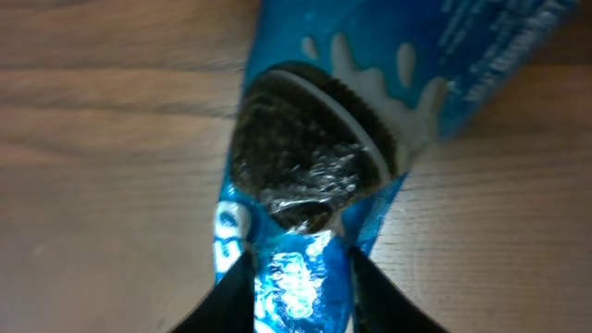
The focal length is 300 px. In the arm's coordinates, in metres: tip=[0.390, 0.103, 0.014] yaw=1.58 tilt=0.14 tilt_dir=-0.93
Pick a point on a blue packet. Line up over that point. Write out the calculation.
Blue packet: pixel (375, 72)
Where the gripper would land: (292, 275)
Gap right in the image ≈ 0.019 m
Gap up in the image ≈ 0.062 m
Image right, in the arm's axes = (cos(yaw), sin(yaw)) = (cos(1.58), sin(1.58)) = (-0.009, 1.000)
Image up, in the arm's axes = (-sin(yaw), cos(yaw)) = (-1.000, -0.009)
Move = gap right × image right + gap up × image up = 0.019 × (-0.009, 1.000) + 0.062 × (-1.000, -0.009) = (-0.062, 0.018) m
Target = tip + move = (0.390, 0.103) + (-0.062, 0.018) = (0.328, 0.121) m
Length of the move = √((-0.062)² + 0.018²) = 0.065 m
Already lined up (within 0.02 m)? 0.065 ≥ 0.02, so no
